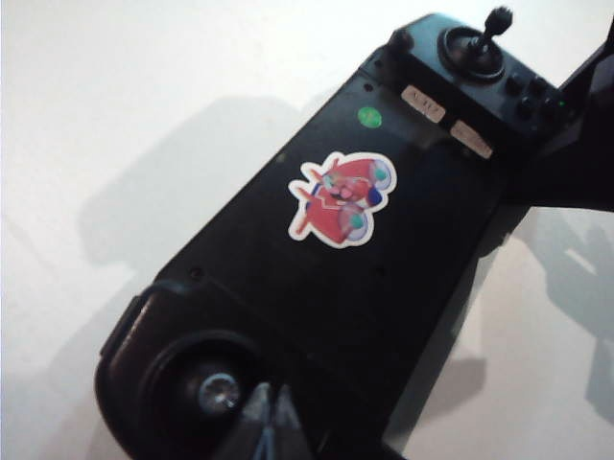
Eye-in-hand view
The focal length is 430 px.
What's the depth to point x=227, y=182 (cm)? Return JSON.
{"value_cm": 17.4}
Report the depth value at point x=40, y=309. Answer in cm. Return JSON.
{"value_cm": 13.7}
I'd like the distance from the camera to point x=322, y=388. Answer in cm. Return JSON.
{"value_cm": 11.9}
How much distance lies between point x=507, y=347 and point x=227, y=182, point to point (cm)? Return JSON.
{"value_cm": 13.6}
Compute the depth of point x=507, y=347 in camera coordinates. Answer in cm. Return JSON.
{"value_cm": 18.7}
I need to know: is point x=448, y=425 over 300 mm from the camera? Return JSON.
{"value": false}
